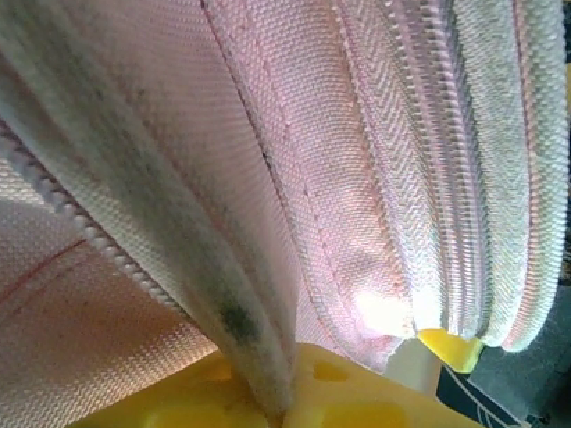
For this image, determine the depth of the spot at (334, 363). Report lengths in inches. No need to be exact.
Around 3 in
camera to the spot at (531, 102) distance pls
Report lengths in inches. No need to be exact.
Around 3 in
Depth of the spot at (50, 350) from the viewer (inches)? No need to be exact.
Around 3 in
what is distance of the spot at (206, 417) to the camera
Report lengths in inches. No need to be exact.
Around 3 in
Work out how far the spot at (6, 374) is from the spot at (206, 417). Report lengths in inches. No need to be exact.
Around 1 in
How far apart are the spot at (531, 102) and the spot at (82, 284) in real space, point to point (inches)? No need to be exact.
Around 3 in
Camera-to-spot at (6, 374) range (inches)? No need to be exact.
Around 3 in
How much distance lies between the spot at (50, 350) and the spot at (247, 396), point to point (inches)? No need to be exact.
Around 1 in
